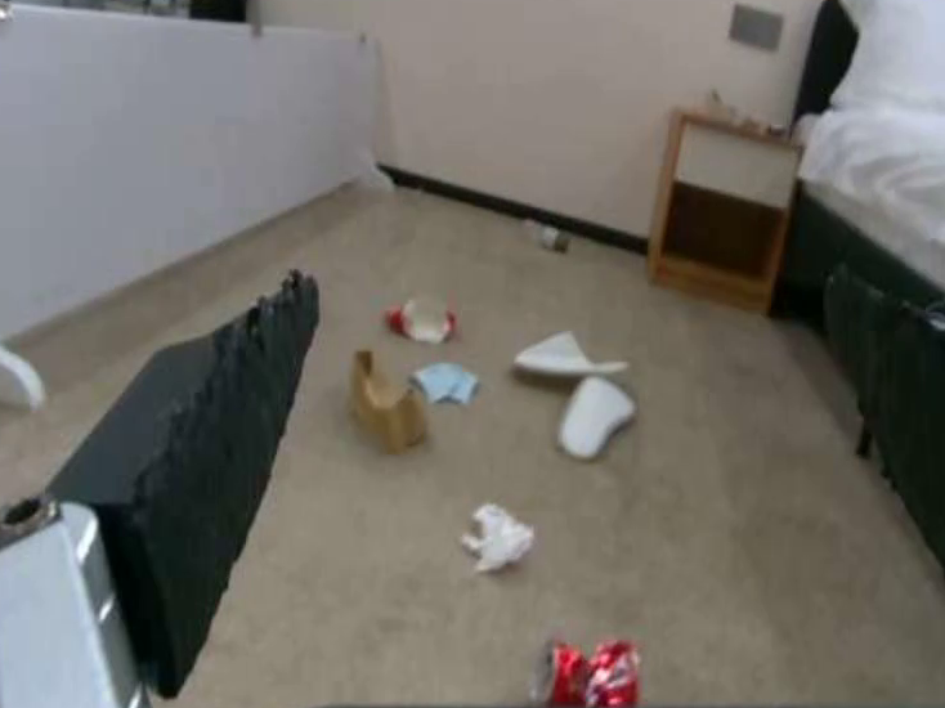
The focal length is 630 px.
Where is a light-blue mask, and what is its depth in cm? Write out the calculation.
Location: (447, 384)
Edges: (416, 383), (479, 383)
Apparent size = 479 - 416 = 63 px
Real size ≈ 12.5 cm
Depth = focal length × real size / apparent size = 630 × 12.5 / 63 = 125.0 cm
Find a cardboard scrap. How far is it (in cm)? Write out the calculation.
Location: (385, 406)
Edges: (360, 425), (400, 385)
Apparent size = √((400 - 360)² + (425 - 385)²) = 57 px
Real size ≈ 10.4 cm
Depth = focal length × real size / apparent size = 630 × 10.4 / 57 = 114.9 cm
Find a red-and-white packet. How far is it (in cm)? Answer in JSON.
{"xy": [422, 322], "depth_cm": 141.0}
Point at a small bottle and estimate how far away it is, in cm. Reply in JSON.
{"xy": [550, 236], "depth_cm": 221.1}
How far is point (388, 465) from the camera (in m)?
1.013
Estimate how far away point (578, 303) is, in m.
1.813
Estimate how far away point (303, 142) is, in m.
1.911
